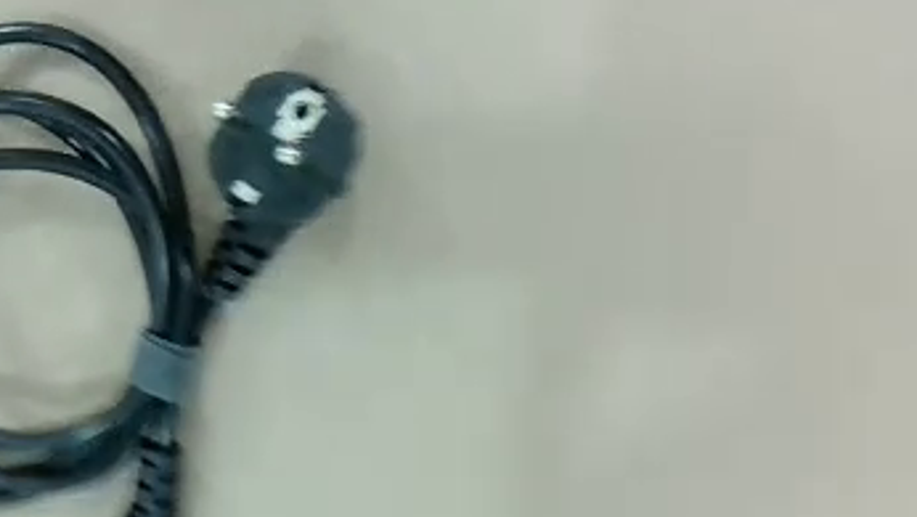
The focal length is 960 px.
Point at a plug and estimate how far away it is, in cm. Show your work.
Location: (284, 147)
Endpoints: (224, 191), (344, 103)
Apparent size = √((344 − 224)² + (191 − 103)²) = 149 px
True size ≈ 3.5 cm
Distance = focal length × true size ÷ apparent size = 960 × 3.5 ÷ 149 = 22.6 cm
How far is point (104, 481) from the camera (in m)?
0.277
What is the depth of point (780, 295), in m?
0.242
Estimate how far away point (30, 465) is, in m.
0.268
